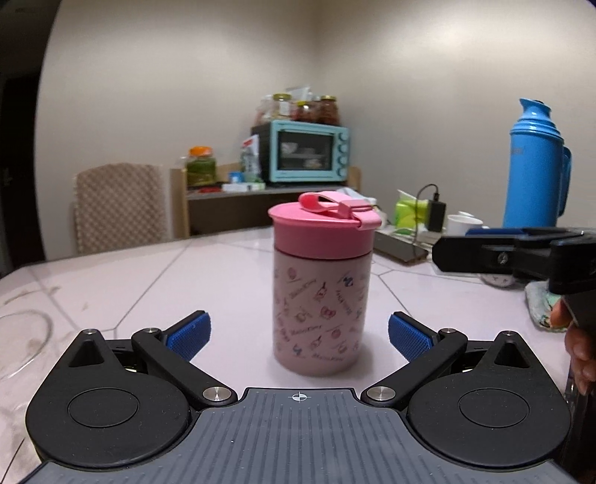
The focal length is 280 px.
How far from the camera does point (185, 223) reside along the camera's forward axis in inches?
37.68

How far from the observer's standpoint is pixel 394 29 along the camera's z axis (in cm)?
95.8

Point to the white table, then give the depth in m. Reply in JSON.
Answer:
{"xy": [149, 275], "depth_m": 0.403}

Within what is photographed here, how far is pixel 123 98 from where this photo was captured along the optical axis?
96.8 cm

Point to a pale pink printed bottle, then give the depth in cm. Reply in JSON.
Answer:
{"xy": [320, 313], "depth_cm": 20.1}

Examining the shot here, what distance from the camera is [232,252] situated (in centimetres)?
52.5

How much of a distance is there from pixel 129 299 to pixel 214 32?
1414mm

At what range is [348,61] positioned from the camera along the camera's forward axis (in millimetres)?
1234

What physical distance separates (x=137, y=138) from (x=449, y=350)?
1.375 m

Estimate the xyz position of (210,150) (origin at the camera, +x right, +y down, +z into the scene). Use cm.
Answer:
(-39.6, -42.5, 115.6)

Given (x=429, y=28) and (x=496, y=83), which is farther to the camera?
(x=429, y=28)

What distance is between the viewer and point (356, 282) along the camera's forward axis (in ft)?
0.663

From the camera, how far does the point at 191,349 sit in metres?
0.115

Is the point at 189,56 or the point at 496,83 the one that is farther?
the point at 189,56

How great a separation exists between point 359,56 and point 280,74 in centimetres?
44.8

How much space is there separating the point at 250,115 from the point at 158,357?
1.453 meters

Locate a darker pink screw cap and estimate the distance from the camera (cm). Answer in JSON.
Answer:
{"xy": [322, 230], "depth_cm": 18.4}

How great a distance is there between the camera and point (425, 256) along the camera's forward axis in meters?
0.495

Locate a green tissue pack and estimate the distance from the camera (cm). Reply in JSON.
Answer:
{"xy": [412, 211], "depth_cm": 64.9}

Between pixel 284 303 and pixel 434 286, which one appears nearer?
pixel 284 303

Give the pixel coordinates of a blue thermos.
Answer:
[533, 163]

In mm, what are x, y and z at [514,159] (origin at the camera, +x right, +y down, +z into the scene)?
(396, -158, 381)
